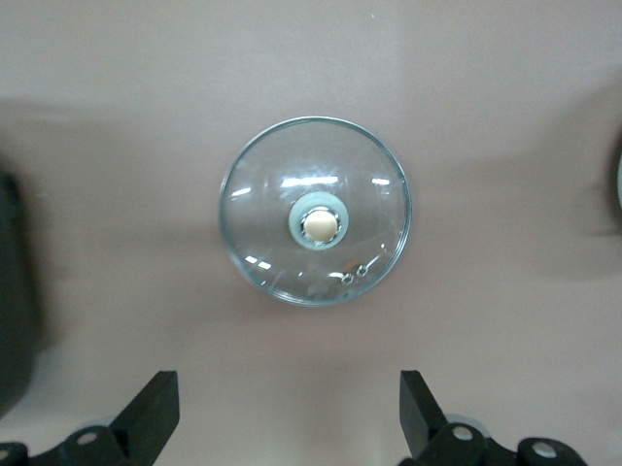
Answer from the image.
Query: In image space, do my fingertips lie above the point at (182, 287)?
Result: no
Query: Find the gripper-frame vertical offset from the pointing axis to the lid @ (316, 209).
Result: up by 70 mm
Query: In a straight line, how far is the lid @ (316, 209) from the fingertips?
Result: about 285 mm
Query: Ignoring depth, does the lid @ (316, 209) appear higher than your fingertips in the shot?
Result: yes
